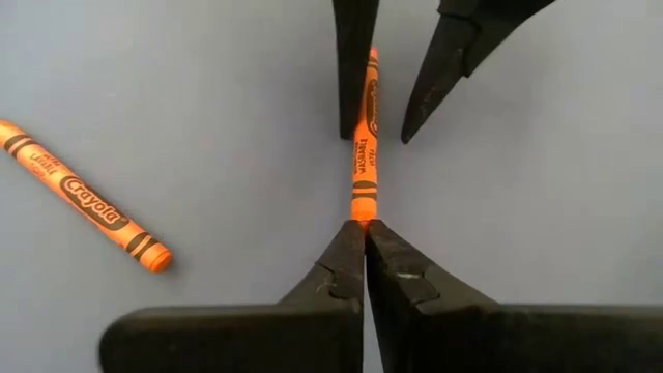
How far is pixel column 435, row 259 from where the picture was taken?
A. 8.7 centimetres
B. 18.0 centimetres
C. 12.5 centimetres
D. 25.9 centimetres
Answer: C
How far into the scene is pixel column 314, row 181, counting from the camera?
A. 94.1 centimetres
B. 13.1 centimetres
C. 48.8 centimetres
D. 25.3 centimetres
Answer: B
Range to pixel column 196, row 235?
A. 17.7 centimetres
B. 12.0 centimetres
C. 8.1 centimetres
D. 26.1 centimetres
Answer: B
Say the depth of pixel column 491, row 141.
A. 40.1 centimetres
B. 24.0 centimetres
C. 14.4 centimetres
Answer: C
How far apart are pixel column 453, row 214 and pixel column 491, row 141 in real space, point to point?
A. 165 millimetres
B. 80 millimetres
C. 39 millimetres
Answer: C
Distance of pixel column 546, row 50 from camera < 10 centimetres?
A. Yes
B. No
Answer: B
